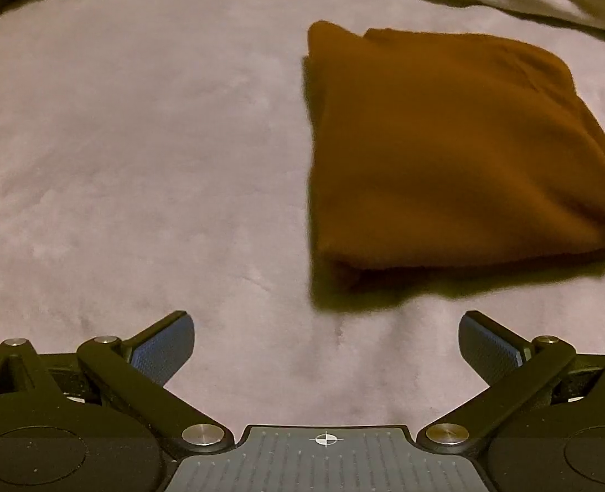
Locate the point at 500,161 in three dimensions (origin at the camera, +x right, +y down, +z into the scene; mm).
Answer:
(118, -49, 225)

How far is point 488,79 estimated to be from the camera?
0.872 ft

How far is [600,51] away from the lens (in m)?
0.387

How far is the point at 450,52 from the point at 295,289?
0.803 ft

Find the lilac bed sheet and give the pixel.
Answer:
(102, 181)

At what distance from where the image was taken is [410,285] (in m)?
0.241

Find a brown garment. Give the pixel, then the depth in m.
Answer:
[456, 164], 0.221 m

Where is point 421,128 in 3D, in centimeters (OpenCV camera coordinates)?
(7.2, -7.1, 23.7)

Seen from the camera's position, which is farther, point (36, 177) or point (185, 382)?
point (36, 177)

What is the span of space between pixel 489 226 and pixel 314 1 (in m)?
0.363

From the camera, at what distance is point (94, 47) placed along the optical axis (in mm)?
397

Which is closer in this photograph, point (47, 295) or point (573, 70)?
point (47, 295)

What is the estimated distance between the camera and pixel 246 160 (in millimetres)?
302

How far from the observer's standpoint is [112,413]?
0.065 m

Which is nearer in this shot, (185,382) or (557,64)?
(185,382)

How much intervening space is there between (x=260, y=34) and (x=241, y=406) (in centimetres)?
35.9

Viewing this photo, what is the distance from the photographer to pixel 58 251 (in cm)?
26.1

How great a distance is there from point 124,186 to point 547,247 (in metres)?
0.294

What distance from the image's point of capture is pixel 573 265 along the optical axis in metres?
0.239
